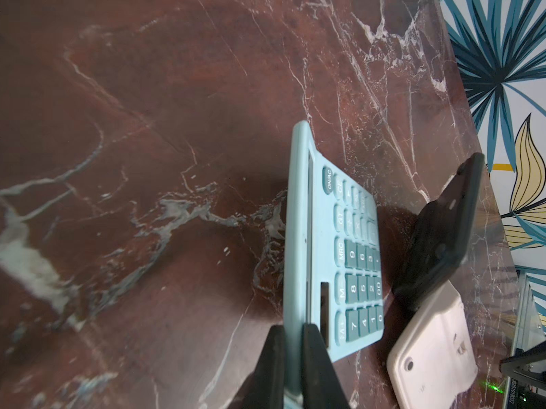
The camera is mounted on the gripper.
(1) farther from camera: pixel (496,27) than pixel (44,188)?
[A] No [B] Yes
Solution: B
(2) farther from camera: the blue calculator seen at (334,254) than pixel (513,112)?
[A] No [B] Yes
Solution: A
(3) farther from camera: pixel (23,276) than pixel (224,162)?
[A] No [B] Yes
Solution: A
